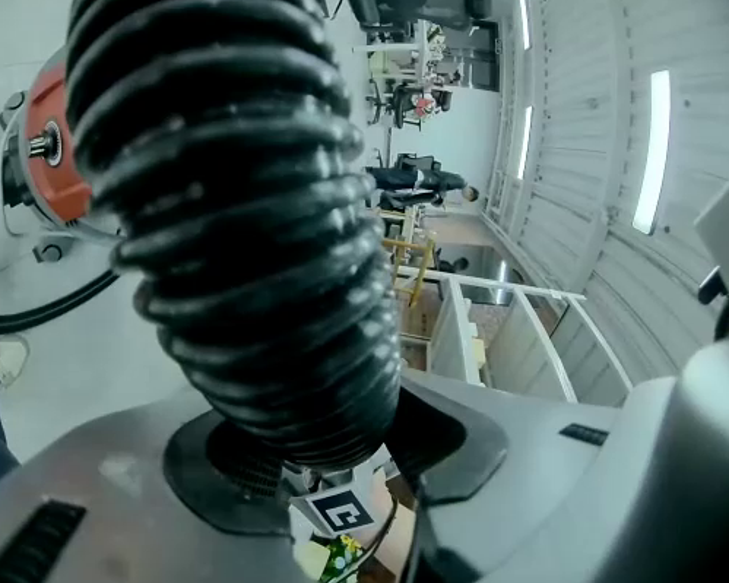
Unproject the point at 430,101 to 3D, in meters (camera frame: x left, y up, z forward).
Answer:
(-0.997, 2.545, 2.369)

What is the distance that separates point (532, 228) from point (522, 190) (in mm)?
707

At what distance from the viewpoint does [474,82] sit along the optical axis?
11.544 ft

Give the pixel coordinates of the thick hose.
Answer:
(238, 183)

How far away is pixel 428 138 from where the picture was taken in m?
4.368

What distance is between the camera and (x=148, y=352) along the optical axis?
49.3 cm

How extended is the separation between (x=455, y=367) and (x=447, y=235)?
3.385 m

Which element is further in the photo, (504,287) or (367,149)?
(367,149)

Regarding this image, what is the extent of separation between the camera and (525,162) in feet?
9.683

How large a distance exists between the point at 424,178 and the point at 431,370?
7.501 feet

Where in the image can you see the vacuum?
[56,161]

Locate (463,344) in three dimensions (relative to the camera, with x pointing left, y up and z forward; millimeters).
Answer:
(-417, -224, 909)

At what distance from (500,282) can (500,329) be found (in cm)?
33.6

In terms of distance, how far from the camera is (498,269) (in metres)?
1.963

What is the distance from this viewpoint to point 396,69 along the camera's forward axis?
2244mm

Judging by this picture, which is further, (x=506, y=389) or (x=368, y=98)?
(x=368, y=98)

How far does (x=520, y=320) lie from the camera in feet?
3.851

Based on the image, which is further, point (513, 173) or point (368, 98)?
point (513, 173)

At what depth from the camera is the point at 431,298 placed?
7.400 feet
